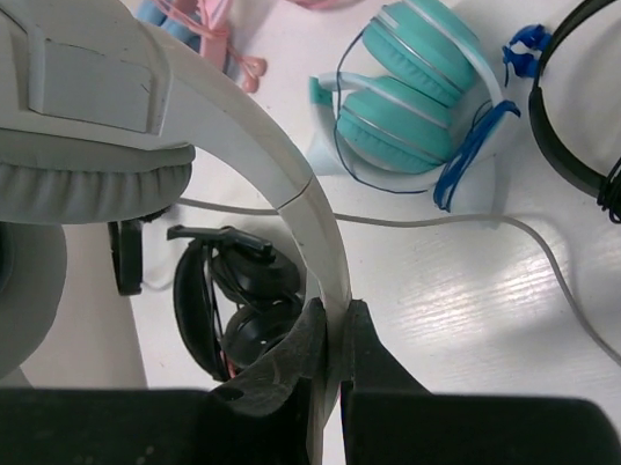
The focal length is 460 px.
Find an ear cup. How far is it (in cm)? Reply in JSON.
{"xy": [34, 177], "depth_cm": 9.6}
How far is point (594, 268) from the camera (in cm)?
30.2
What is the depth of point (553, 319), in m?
0.318
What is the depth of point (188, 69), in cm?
10.6
